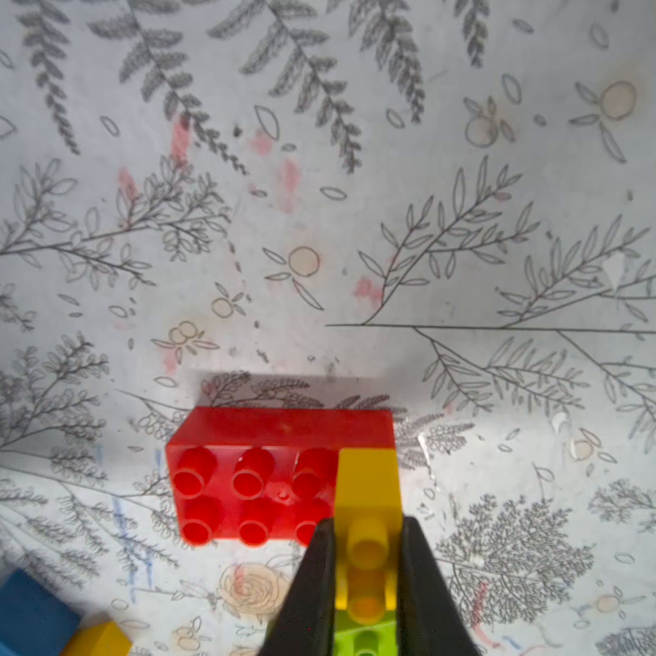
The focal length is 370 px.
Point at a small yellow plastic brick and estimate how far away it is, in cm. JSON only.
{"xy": [369, 517], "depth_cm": 8.3}
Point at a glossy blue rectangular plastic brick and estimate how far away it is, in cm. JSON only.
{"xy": [23, 622], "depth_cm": 13.4}
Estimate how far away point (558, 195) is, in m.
0.098
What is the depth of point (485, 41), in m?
0.087
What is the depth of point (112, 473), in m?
0.126
